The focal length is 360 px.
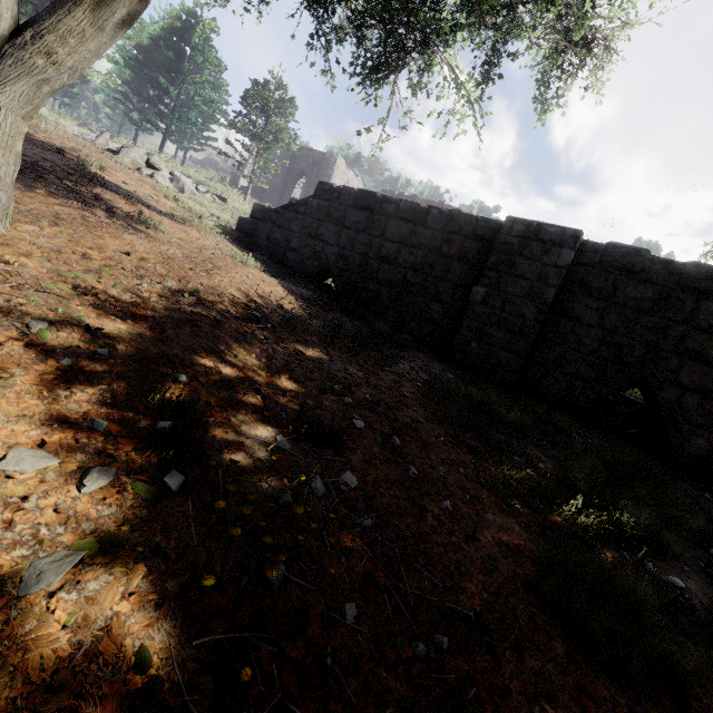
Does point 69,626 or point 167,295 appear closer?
point 69,626

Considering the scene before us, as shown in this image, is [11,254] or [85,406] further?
[11,254]

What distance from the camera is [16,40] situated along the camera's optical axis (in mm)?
2656

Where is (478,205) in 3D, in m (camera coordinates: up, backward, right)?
(27.87, -65.81, 22.52)

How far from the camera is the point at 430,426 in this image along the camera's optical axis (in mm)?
3768

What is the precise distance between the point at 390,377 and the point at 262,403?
7.75 ft

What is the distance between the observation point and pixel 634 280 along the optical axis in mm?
5996

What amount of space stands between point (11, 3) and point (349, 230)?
6.29m

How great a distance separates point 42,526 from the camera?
1.20 metres

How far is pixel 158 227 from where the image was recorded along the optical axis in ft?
17.6

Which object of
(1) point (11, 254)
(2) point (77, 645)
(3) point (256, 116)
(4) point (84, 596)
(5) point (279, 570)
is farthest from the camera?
(3) point (256, 116)

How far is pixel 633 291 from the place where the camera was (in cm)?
600

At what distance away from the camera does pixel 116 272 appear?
11.0ft

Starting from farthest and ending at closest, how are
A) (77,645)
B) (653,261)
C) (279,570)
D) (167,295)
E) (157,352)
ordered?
1. (653,261)
2. (167,295)
3. (157,352)
4. (279,570)
5. (77,645)

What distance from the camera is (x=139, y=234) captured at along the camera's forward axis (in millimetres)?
4648

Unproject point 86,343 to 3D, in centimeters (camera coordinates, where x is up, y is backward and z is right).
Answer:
(8, -218, -165)

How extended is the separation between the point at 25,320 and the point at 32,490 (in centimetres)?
122

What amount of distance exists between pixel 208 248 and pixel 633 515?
6321 mm

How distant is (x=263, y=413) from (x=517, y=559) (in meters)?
1.96

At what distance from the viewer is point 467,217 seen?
724cm

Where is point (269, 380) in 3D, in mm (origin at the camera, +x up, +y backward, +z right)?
(-206, -3070, -753)

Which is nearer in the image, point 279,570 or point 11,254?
point 279,570

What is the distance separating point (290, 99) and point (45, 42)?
76.3 ft
